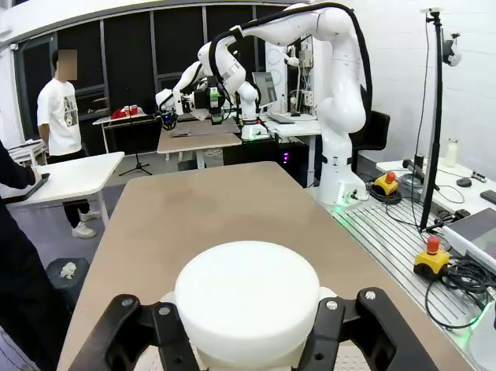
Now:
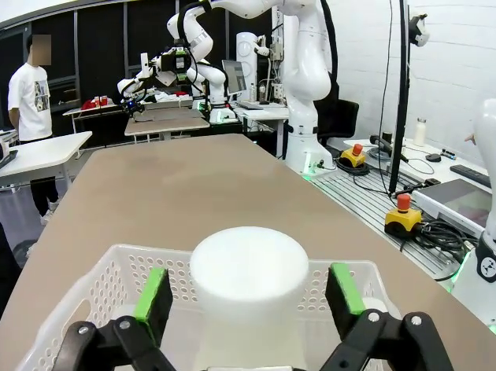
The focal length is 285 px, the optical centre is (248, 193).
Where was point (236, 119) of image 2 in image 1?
[268, 135]
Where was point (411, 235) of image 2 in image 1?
[438, 276]
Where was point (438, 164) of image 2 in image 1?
[469, 190]
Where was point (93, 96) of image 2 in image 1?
[123, 105]
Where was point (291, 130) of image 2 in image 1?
[325, 161]
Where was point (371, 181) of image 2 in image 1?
[403, 211]
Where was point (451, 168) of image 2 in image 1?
[481, 195]
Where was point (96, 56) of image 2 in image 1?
[125, 65]
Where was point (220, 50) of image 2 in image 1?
[250, 60]
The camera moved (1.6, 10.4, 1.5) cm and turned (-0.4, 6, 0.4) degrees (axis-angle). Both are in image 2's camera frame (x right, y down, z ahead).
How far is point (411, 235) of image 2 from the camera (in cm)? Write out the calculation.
In image 1: (438, 276)
Lens distortion: too large to triangulate
Estimated depth ≈ 65.5 cm
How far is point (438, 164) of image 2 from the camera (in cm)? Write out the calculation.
In image 1: (469, 190)
Lens distortion: too large to triangulate
Estimated depth ≈ 110.6 cm
